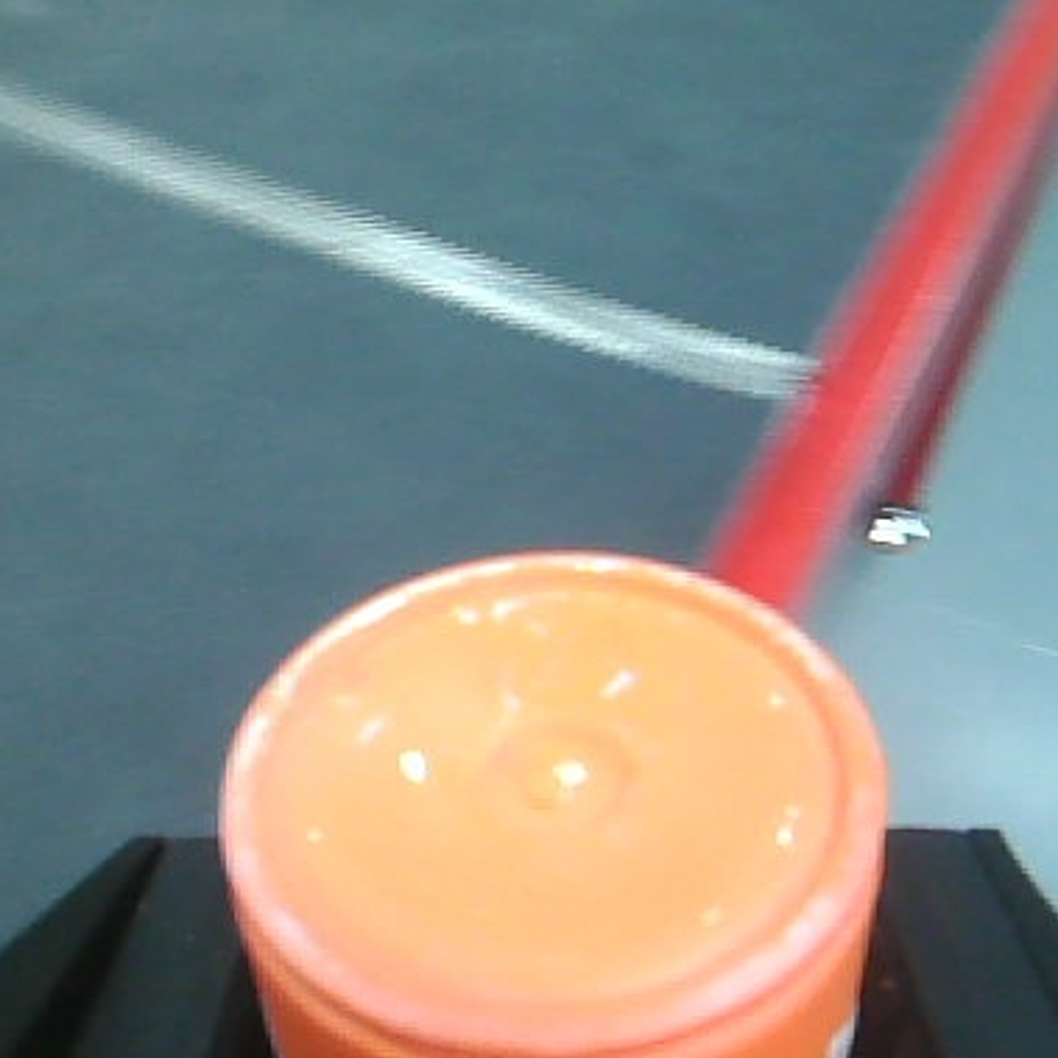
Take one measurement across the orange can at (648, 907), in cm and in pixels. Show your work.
True size ≈ 4.2 cm
Edge pixels: (233, 907), (875, 907)
Apparent size = 875 - 233 = 642 px
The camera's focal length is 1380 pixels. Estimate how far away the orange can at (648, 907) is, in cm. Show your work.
Distance = focal length · true size / apparent size = 1380 · 4.2 / 642 = 9.0 cm
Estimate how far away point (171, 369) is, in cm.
58.0
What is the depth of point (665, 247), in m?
0.643
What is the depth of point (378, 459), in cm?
55.2
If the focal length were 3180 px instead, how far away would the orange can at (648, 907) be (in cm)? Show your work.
Distance = focal length · true size / apparent size = 3180 · 4.2 / 642 = 20.8 cm
